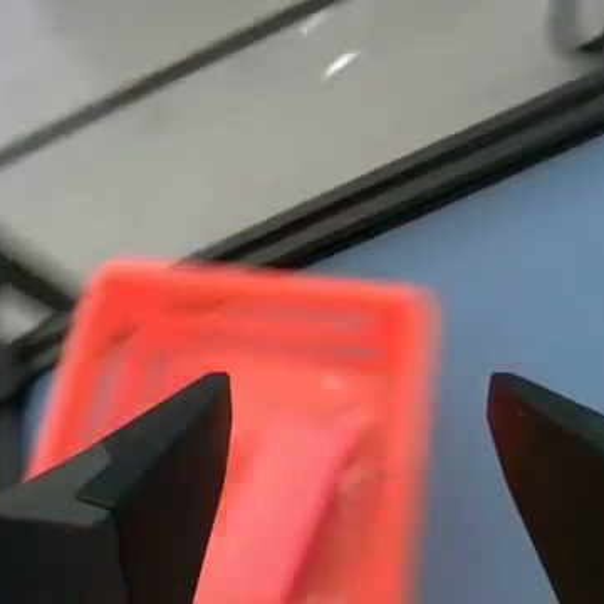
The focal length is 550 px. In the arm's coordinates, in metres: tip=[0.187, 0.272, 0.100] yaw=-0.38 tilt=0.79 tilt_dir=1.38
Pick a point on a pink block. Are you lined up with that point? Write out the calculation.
Pink block: pixel (299, 479)
Spot straight below the gripper: (384, 453)
Gap right in the picture ≈ -0.028 m
Gap up in the picture ≈ -0.006 m
Picture right, in the arm's axes = (cos(yaw), sin(yaw)) = (cos(-0.38), sin(-0.38)) = (0.929, -0.371)
Picture up, in the arm's axes = (-sin(yaw), cos(yaw)) = (0.371, 0.929)
Move = gap right · picture right + gap up · picture up = -0.028 · (0.929, -0.371) + (-0.006) · (0.371, 0.929) = (-0.028, 0.005) m
Target = tip + move = (0.187, 0.272) + (-0.028, 0.005) = (0.159, 0.277) m
Distance to move = √((-0.028)² + 0.005²) = 0.028 m
Lined up (within 0.02 m)? 0.028 ≥ 0.02, so no
